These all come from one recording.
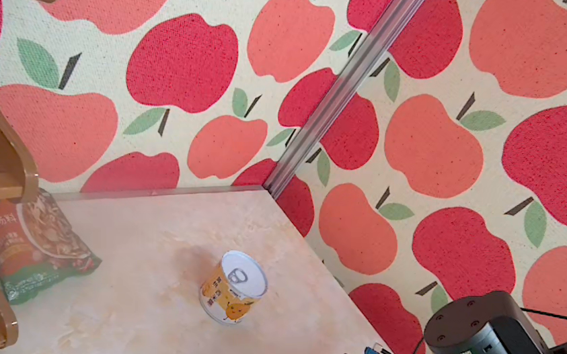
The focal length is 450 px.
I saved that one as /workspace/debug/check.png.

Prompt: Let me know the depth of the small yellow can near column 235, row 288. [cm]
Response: 55.8

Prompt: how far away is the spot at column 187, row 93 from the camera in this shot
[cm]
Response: 67.2

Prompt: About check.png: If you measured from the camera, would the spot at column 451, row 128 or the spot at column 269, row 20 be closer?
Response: spot at column 269, row 20

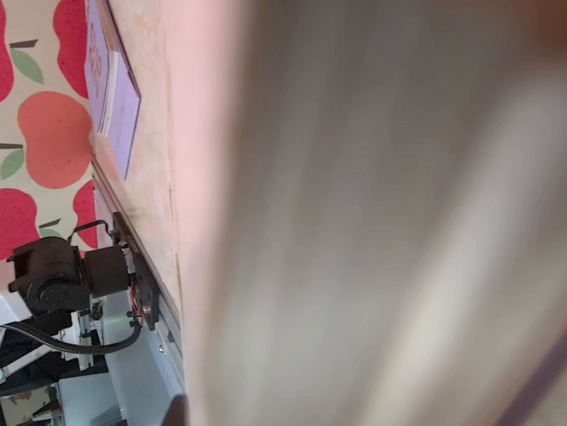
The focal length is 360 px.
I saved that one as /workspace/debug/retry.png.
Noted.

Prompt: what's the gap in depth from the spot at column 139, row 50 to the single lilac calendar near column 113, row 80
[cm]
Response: 7.0

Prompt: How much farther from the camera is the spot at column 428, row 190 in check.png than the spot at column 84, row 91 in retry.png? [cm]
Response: 20.1

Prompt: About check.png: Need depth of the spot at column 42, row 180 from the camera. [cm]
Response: 58.0

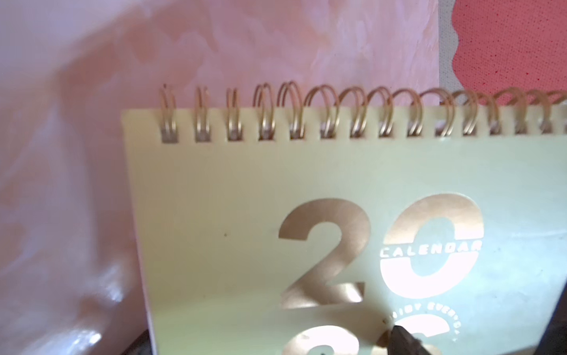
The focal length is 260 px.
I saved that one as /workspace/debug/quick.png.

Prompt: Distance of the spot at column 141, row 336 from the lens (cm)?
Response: 8.3

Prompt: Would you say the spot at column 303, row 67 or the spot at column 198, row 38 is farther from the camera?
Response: spot at column 303, row 67

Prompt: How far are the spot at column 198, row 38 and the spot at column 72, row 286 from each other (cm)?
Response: 8.6

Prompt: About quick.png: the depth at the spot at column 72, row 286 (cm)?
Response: 7.5

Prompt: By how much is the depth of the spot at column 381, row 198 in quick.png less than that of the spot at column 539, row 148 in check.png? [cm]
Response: 67.0

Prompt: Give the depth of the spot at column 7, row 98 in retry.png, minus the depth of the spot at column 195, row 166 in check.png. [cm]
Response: -23.3

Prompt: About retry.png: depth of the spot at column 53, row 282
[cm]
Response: 37.6

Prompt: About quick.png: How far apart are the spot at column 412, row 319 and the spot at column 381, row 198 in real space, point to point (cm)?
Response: 4.8

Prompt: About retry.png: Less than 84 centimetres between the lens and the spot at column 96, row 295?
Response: yep

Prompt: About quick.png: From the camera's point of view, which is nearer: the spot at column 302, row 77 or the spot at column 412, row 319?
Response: spot at column 412, row 319

